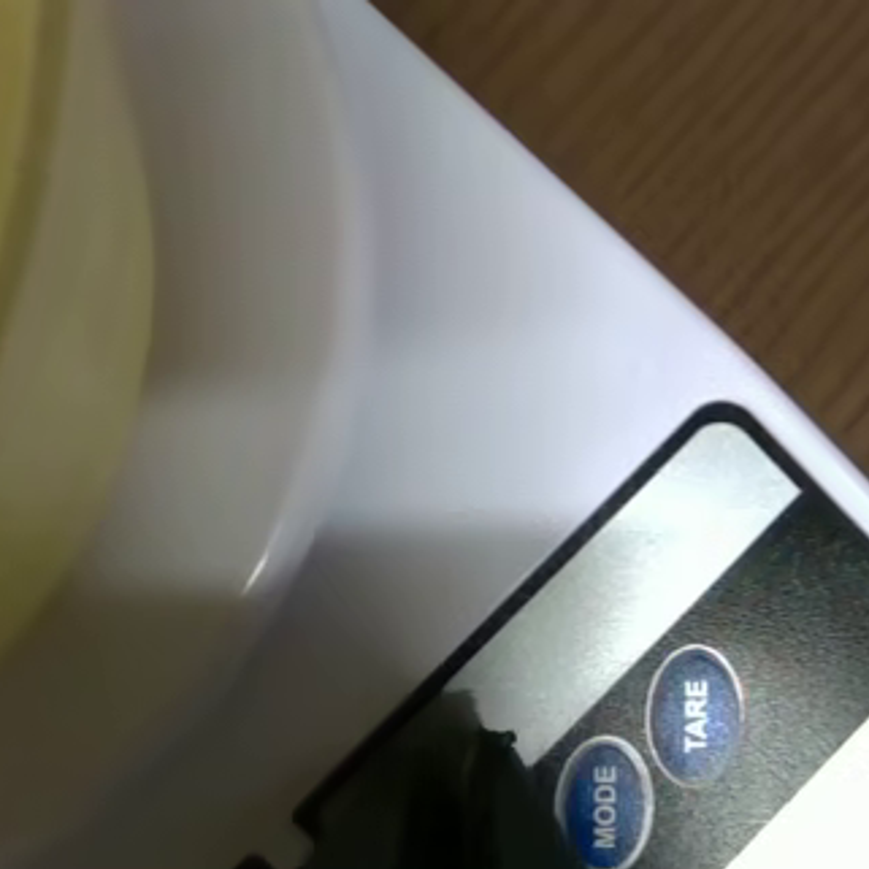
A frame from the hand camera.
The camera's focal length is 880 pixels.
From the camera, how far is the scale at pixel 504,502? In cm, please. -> roughly 10 cm
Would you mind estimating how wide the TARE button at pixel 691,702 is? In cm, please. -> roughly 1 cm
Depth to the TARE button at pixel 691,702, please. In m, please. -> roughly 0.10 m
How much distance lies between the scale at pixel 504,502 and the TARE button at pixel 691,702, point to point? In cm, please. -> roughly 3 cm
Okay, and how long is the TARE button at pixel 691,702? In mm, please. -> roughly 15 mm
